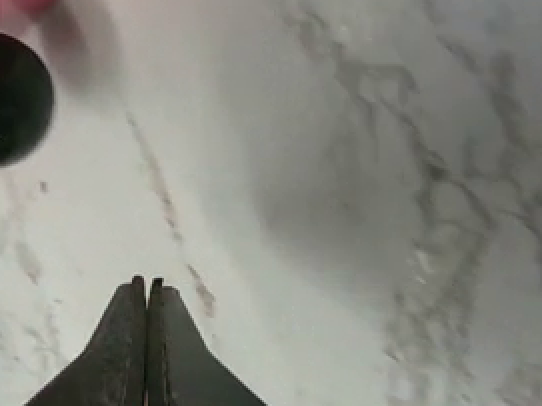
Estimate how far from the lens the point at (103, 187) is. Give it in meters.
0.195 m
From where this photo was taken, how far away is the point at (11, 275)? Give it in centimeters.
25.5 cm
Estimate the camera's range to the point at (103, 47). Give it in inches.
6.8 in
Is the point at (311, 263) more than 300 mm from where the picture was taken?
Nope
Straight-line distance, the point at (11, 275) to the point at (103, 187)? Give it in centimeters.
8.0 cm
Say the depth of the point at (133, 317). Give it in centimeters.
12.1 cm
